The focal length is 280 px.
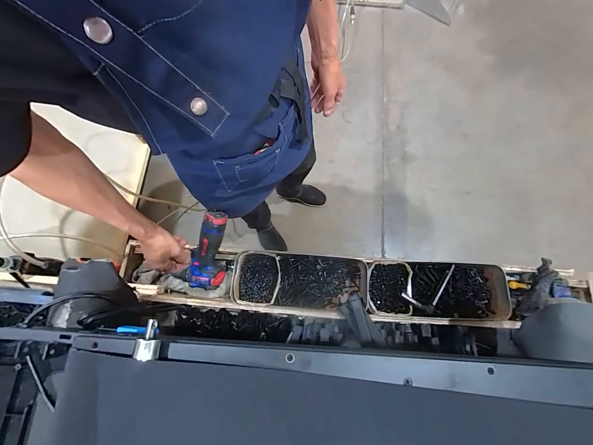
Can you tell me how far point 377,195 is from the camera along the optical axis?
139.4 centimetres

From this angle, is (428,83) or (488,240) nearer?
(488,240)

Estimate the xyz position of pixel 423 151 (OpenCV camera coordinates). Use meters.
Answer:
(0.684, -0.382, 1.498)

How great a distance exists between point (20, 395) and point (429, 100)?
6.027ft

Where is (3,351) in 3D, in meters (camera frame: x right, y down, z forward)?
(-0.425, 0.187, 0.403)

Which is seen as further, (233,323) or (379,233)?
(379,233)

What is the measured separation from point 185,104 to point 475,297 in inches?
28.32

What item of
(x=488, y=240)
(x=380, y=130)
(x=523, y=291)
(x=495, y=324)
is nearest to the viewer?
(x=495, y=324)

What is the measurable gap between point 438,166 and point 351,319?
1216 mm

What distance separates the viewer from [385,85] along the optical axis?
152.8 cm

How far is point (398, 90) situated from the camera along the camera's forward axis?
1528 millimetres

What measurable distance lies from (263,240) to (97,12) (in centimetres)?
110.7

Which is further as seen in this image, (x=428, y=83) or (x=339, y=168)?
(x=428, y=83)

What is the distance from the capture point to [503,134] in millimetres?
1490

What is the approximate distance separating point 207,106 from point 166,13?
0.072 meters

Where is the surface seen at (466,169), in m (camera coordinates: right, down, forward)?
(0.906, -0.281, 1.482)

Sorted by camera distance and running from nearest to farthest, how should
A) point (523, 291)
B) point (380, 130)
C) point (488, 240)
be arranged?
point (523, 291) < point (488, 240) < point (380, 130)

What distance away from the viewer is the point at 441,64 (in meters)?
1.565

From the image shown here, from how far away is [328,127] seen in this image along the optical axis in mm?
1445

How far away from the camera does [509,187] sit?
4.691 ft

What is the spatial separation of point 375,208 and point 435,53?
997 mm

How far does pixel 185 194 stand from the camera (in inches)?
55.53

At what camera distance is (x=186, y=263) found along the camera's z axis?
633 mm
